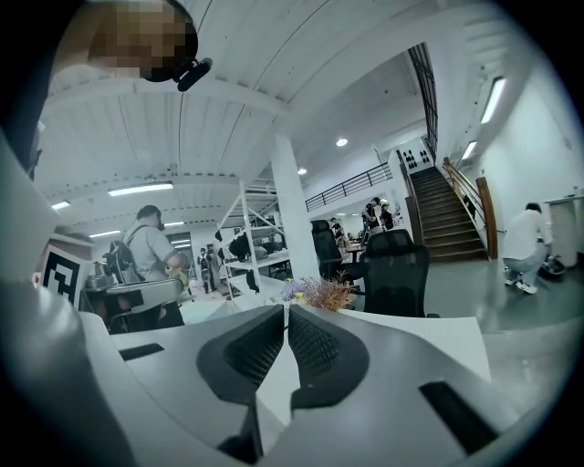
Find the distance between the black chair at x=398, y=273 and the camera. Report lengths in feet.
2.6 feet.
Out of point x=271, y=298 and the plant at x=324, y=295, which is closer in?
The plant at x=324, y=295.
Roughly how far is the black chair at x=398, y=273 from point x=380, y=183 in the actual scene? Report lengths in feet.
19.5 feet.
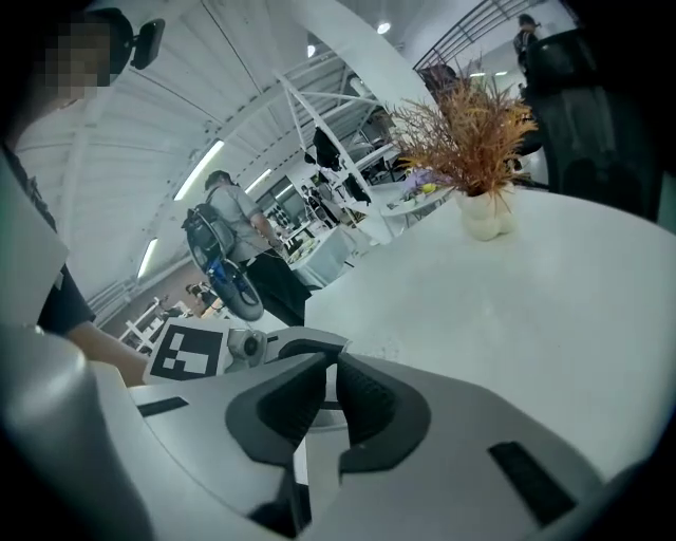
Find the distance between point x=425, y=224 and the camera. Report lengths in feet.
1.2 feet.
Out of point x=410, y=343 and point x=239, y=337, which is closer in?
Point x=239, y=337.
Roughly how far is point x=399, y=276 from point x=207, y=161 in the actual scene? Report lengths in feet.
8.9 feet.
